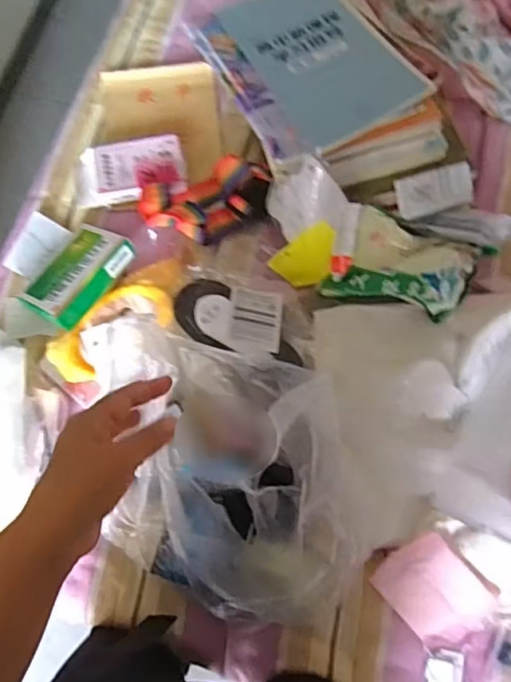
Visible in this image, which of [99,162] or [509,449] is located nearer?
[509,449]

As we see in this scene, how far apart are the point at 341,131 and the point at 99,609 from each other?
0.684 metres

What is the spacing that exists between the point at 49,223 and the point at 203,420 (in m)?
0.380

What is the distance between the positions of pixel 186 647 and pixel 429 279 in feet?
1.812

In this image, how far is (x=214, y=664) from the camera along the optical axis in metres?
0.721

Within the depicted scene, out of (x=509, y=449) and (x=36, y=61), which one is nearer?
(x=509, y=449)

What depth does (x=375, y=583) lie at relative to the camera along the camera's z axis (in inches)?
28.04

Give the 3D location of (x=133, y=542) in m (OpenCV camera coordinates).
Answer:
(-0.148, 0.241, 0.684)

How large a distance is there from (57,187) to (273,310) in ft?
1.384

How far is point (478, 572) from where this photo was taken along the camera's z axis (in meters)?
0.687

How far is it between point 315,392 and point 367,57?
0.452 m

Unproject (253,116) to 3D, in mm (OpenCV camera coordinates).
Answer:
(-4, -288, 719)

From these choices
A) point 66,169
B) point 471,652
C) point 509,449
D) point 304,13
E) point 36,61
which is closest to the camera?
point 509,449

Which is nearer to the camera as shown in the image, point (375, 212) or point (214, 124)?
point (375, 212)

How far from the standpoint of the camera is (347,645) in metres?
0.703

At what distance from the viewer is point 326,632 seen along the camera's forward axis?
0.711 meters

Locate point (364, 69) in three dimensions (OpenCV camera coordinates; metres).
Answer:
(0.142, -0.356, 0.745)

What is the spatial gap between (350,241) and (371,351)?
15.2 cm

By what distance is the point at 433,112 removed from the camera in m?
0.745

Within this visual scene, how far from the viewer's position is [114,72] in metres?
0.924

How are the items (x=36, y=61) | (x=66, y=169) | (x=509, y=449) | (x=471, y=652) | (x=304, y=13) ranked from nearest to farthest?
(x=509, y=449) → (x=471, y=652) → (x=304, y=13) → (x=66, y=169) → (x=36, y=61)

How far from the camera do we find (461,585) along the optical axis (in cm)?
69.6

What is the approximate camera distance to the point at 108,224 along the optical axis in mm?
879
